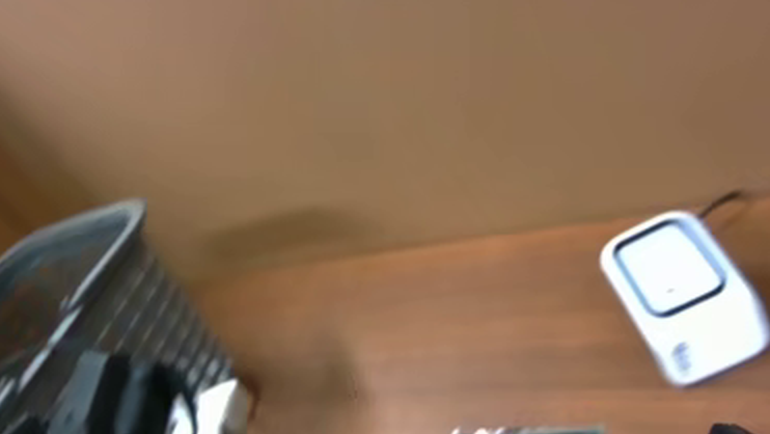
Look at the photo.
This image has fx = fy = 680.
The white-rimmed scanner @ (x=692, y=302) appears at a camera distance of 559 millimetres.
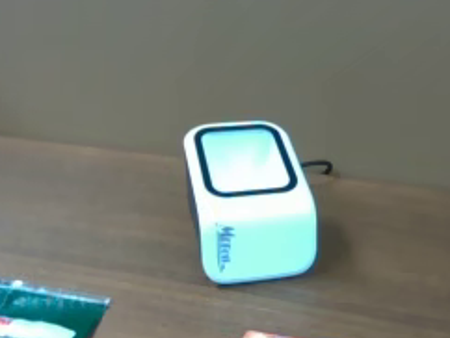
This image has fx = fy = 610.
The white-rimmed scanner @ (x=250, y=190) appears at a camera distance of 455 millimetres.
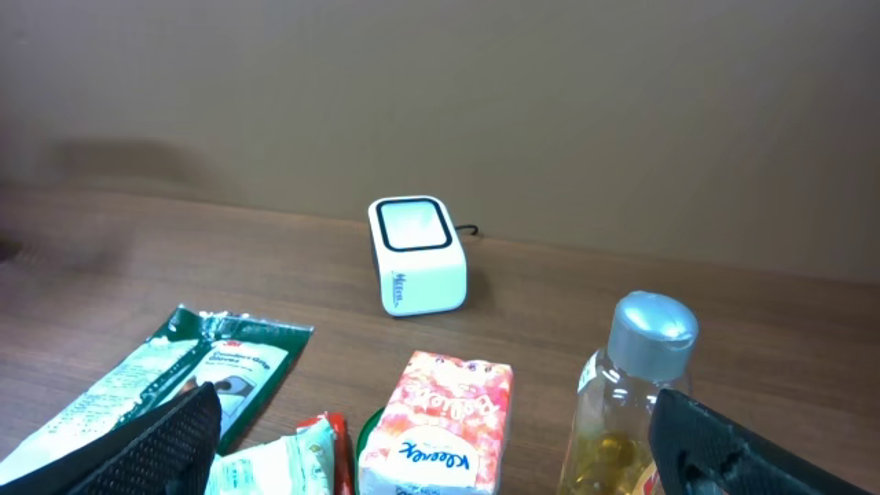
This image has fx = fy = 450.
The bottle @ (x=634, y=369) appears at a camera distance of 177 millimetres.
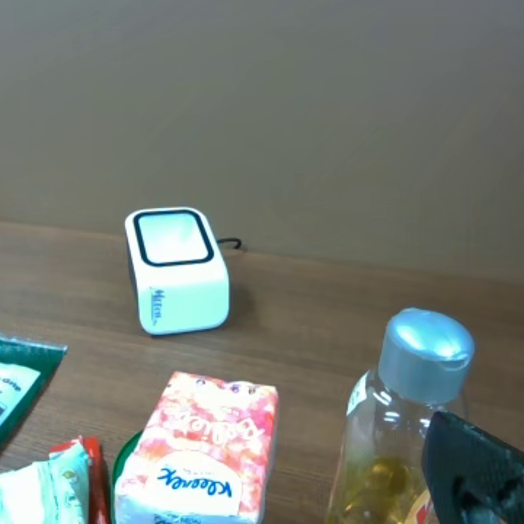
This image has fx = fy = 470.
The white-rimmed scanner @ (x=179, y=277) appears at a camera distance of 443 millimetres.
